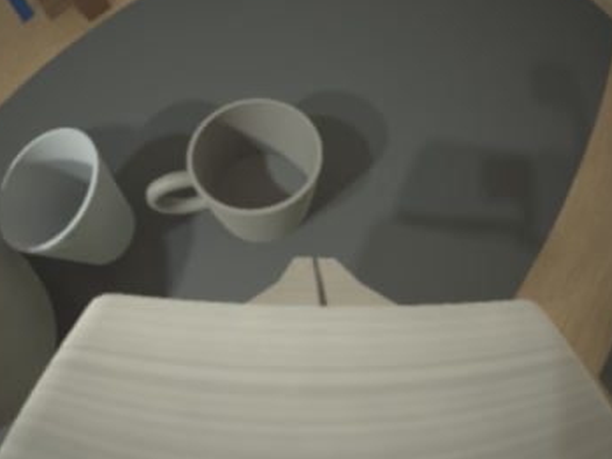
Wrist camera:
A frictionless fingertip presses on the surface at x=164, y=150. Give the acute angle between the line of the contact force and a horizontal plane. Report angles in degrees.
90
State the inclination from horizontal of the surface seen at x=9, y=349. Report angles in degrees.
85
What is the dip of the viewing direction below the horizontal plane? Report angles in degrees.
71
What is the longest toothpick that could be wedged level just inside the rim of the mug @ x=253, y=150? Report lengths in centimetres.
7.1
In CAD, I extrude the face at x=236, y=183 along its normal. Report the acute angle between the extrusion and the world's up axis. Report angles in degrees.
0
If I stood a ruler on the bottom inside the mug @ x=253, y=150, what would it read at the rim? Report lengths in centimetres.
5.7
